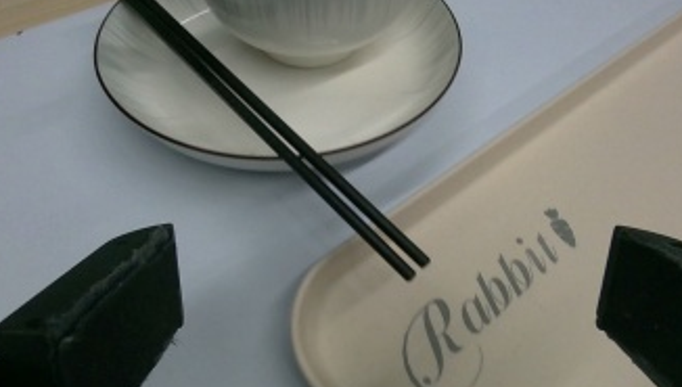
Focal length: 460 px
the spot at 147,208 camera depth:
20 cm
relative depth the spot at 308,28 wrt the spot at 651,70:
-7 cm
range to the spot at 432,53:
25 cm
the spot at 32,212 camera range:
20 cm
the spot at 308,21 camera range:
20 cm
